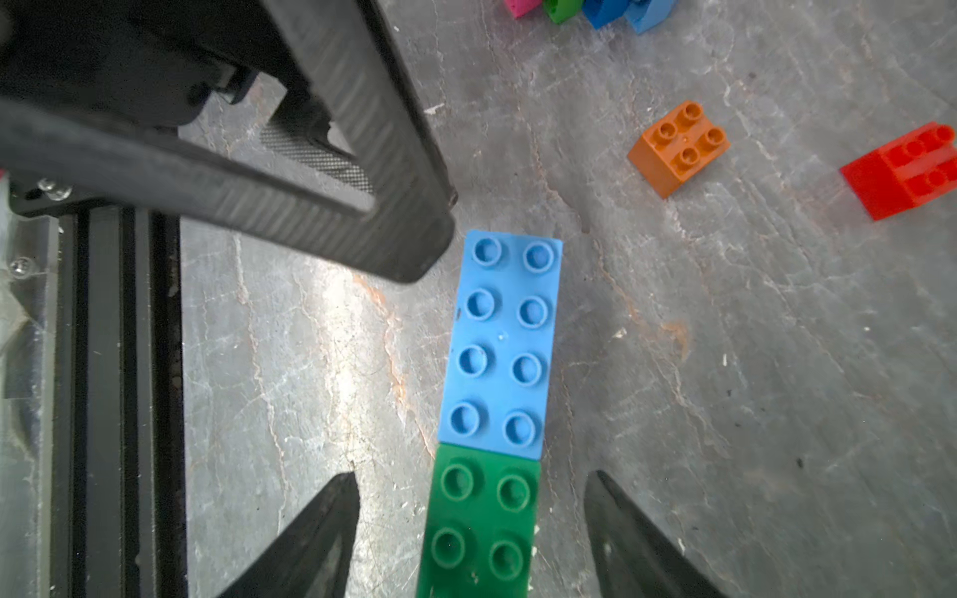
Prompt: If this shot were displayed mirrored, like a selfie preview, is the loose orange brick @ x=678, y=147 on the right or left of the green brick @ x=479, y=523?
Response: left

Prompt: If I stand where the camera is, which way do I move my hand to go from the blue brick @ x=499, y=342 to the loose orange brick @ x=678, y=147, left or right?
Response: right

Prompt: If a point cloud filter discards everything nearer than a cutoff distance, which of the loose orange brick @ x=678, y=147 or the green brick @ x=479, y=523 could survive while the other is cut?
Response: the loose orange brick

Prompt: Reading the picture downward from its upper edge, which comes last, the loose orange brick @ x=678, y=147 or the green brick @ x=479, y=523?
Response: the green brick

